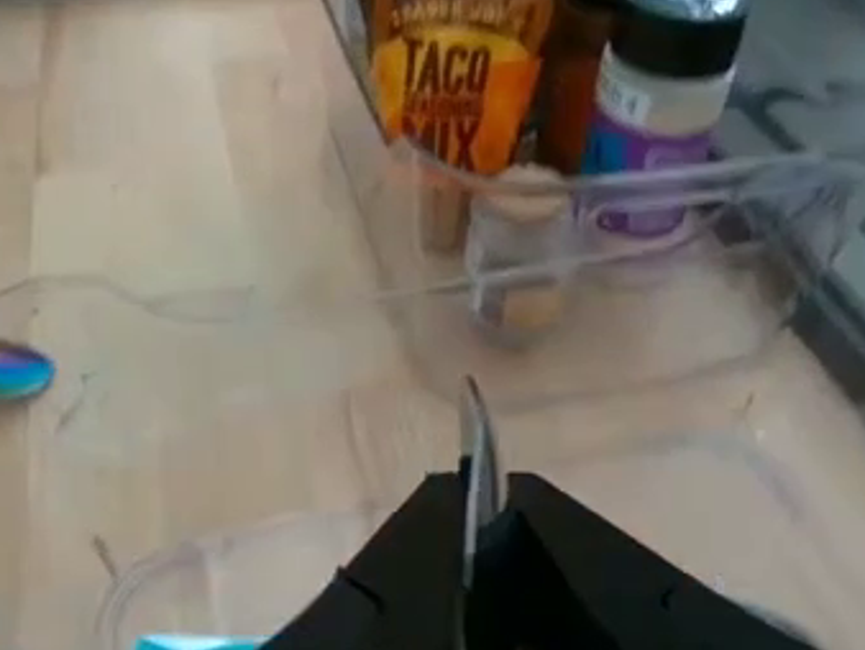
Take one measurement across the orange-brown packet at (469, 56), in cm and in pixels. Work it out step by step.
True span ~ 6.4 cm
Edge pixels: (369, 39), (538, 69)
Span in the image = sqrt((538 - 369)**2 + (69 - 39)**2) = 172 px
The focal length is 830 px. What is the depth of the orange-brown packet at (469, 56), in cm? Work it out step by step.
Depth = focal length * true span / span in the image = 830 * 6.4 / 172 = 30.9 cm
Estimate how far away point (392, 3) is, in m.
0.299
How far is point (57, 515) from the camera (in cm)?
26.6
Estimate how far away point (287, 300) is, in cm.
33.7
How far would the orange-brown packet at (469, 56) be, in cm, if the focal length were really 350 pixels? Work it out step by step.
Depth = focal length * true span / span in the image = 350 * 6.4 / 172 = 13.0 cm
